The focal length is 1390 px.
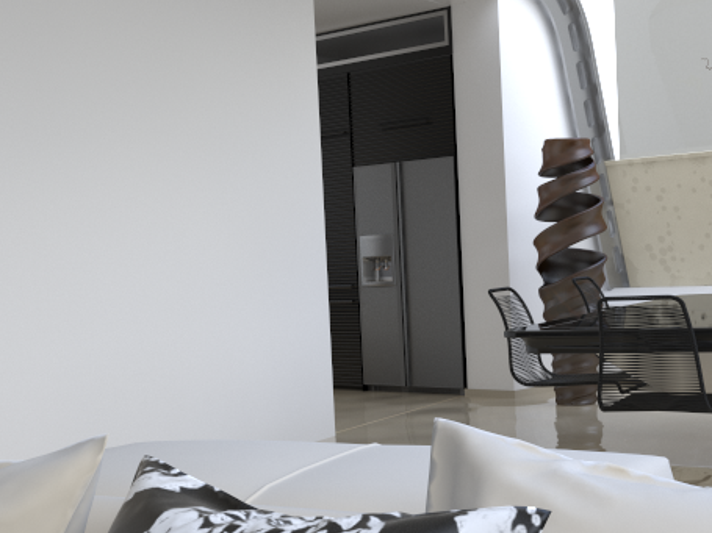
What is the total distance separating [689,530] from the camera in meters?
1.26

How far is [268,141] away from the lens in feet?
26.3

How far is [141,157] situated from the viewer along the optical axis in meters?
6.90

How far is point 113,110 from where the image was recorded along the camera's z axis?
671 cm

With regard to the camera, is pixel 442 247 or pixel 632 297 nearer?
pixel 632 297

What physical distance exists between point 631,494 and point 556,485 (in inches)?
2.9

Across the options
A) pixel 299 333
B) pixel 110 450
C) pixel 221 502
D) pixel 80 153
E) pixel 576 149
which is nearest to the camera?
pixel 221 502

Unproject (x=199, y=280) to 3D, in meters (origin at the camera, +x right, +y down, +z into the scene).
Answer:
(-0.83, 0.07, 7.32)

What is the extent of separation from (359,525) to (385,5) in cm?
918

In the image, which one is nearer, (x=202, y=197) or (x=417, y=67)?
(x=202, y=197)

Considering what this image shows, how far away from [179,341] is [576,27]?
4985mm

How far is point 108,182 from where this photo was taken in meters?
6.65

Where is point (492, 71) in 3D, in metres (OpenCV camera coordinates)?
(0.97, -1.41, 10.23)

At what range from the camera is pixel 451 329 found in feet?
34.6

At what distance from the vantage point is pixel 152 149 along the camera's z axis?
275 inches

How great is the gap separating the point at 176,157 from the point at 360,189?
13.3 ft

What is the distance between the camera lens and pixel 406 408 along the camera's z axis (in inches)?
388

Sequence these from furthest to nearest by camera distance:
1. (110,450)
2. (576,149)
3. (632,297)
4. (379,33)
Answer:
(379,33)
(576,149)
(632,297)
(110,450)

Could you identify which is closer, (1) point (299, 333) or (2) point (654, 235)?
(1) point (299, 333)

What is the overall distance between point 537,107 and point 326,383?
10.3 ft

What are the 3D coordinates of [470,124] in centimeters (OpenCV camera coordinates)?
(83, -104, 1038)

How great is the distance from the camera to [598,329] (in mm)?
5954

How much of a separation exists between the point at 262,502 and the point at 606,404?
398 cm
